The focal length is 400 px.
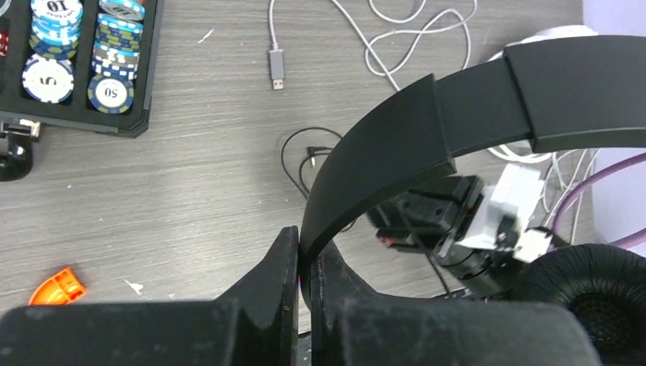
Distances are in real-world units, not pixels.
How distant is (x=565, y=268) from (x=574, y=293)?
0.035 ft

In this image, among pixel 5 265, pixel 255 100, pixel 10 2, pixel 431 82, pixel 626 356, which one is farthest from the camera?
pixel 255 100

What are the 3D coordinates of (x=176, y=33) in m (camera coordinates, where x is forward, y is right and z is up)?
(0.443, -0.165, 0.168)

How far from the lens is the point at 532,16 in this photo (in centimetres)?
67.7

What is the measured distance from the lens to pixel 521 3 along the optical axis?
0.667m

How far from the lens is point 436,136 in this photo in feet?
0.264

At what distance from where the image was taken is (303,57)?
1.665 ft

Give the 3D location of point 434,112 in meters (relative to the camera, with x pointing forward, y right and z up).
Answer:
(0.084, 0.023, 0.015)

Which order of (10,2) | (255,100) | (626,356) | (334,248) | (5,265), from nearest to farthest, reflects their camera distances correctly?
1. (334,248)
2. (626,356)
3. (10,2)
4. (5,265)
5. (255,100)

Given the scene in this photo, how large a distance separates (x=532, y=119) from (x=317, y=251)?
0.058 meters

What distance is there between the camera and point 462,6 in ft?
2.017

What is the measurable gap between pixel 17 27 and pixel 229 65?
20.4cm

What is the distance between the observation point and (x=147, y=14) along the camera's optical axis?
38.4cm

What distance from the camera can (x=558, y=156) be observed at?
2.327 feet

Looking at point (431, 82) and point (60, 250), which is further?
point (60, 250)

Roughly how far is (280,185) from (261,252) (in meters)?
0.086

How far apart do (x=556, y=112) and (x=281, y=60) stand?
1.455 ft

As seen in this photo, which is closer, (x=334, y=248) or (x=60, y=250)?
(x=334, y=248)

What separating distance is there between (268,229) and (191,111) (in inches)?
6.57

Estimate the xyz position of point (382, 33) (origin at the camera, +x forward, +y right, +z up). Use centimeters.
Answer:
(55.5, 8.2, 20.6)

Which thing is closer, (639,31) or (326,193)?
(326,193)

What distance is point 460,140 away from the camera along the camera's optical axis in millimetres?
78

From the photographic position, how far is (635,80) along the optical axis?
73mm
